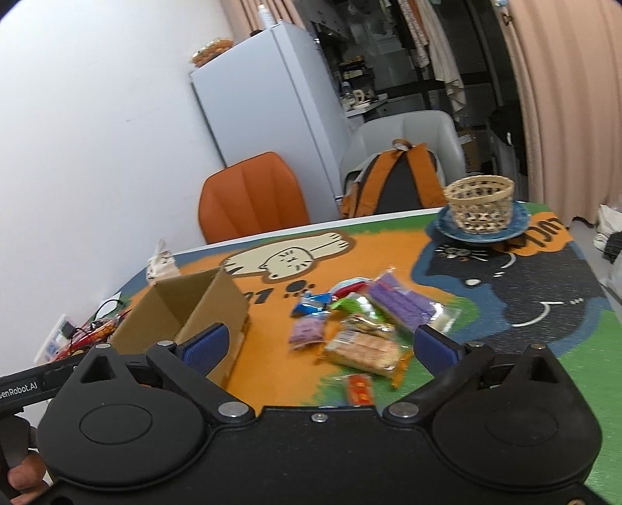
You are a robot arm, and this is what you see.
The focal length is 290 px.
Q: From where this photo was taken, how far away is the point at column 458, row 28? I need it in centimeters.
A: 209.4 centimeters
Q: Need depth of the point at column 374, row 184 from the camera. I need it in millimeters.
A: 875 millimeters
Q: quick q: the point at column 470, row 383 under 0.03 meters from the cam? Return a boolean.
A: false
